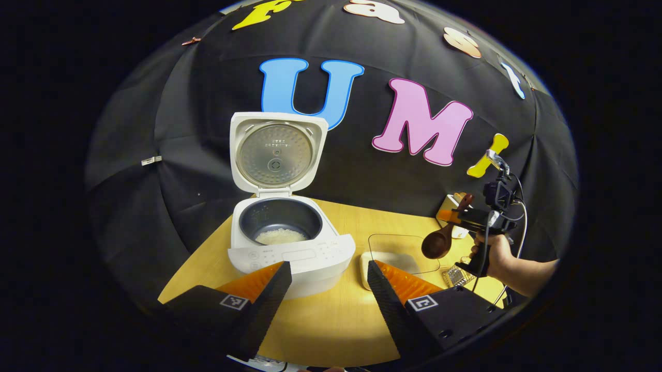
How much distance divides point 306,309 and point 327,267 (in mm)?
184

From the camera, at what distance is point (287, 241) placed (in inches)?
17.41

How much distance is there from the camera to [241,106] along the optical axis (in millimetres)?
451

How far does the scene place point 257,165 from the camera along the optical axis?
39.7 centimetres

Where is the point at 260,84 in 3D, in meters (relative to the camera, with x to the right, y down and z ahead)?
(-0.231, -0.396, 0.403)

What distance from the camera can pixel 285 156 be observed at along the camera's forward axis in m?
0.413

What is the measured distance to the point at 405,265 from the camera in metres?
0.435

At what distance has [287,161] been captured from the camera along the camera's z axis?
427 millimetres

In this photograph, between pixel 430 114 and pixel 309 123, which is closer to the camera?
pixel 309 123

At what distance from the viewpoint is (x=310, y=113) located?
47.6cm

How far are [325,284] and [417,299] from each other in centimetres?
27.9

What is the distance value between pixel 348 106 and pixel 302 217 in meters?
0.414

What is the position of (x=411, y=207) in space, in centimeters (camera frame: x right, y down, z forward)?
(38.8, 9.2, 72.6)

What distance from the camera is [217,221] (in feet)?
2.347

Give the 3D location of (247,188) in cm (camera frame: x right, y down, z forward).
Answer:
(-23.1, -0.7, 41.8)

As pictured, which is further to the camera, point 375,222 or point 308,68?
point 375,222

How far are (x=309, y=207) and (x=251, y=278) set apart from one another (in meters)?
0.344

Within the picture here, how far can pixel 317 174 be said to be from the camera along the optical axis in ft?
2.115

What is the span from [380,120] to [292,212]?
0.429 meters

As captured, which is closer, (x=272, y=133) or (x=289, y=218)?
(x=272, y=133)

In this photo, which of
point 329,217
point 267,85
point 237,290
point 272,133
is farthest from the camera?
point 329,217

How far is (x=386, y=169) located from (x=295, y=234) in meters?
0.419

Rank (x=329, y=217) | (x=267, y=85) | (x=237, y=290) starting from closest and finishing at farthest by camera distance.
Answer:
(x=237, y=290), (x=267, y=85), (x=329, y=217)
